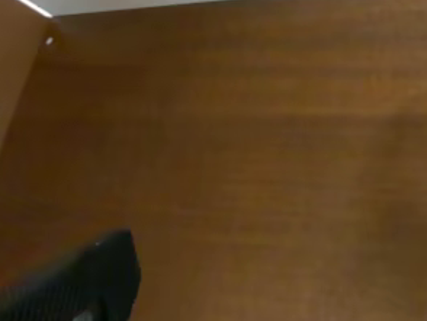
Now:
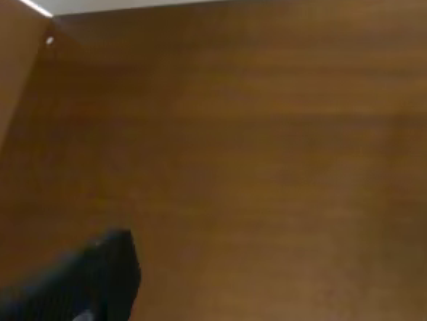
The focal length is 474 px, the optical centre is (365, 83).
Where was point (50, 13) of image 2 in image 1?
[49, 14]
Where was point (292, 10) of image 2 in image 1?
[292, 11]
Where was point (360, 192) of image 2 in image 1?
[360, 193]
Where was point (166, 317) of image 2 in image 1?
[165, 318]
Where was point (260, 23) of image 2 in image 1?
[260, 24]
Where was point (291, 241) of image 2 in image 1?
[290, 242]
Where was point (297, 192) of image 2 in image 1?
[296, 193]
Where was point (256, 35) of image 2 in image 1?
[255, 36]
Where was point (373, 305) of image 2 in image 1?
[373, 306]
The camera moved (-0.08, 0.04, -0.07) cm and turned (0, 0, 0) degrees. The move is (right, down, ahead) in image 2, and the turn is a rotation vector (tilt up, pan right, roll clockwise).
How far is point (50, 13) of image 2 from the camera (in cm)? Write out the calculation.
In image 1: (49, 14)
Lens distortion: small
Corrected for the turn = (49, 14) rotated by (0, 0, 0) degrees = (49, 14)
Disparity in x = 49 - 50 = -1 px, too small to triangulate
Estimated depth ≈ 66.1 cm
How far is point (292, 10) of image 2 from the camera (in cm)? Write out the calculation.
In image 1: (292, 11)
Lens distortion: small
Corrected for the turn = (292, 11) rotated by (0, 0, 0) degrees = (292, 11)
Disparity in y = 11 - 10 = 1 px, too small to triangulate
Estimated depth ≈ 54.9 cm
